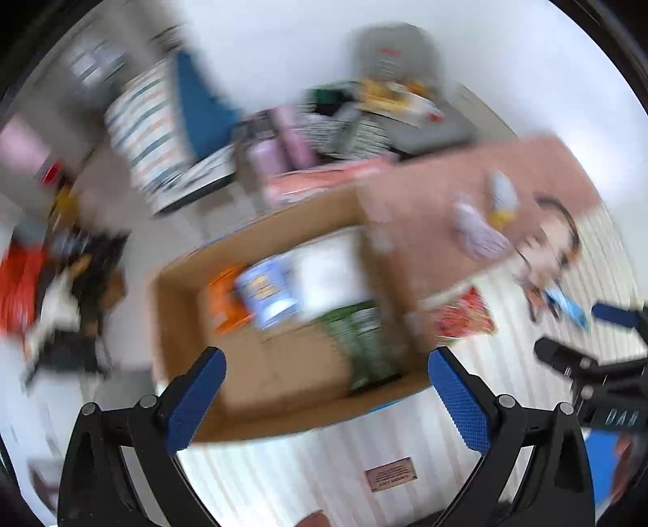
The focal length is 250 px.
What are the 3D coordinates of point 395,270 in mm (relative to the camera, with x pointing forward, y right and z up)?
(293, 85, 6)

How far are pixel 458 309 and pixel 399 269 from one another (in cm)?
14.2

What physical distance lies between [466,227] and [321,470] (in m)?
0.466

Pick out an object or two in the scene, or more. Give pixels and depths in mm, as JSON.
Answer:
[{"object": "orange packet", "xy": [227, 296], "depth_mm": 362}, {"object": "red snack packet", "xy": [462, 316], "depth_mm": 330}, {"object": "blue pack", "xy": [267, 292], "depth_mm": 372}, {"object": "green packet", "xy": [365, 341], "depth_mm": 311}, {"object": "lilac cloth", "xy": [478, 231], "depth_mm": 351}, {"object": "white pillow pack", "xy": [328, 272], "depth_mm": 336}]

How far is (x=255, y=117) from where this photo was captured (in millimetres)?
891

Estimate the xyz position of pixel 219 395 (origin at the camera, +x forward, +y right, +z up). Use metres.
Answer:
(0.362, -0.182, -0.205)

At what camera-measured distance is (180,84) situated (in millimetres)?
663

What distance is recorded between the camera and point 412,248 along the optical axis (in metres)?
0.396

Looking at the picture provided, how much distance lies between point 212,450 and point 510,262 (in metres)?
0.654

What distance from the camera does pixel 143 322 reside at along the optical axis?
1263 millimetres

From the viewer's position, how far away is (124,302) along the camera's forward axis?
133.5 cm

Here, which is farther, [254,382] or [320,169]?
[320,169]

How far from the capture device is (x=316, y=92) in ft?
2.891

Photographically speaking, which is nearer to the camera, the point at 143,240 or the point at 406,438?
the point at 406,438

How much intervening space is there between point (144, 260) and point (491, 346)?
1.892 metres

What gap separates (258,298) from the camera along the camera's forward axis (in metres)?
0.373

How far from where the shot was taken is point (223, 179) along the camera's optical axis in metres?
0.918
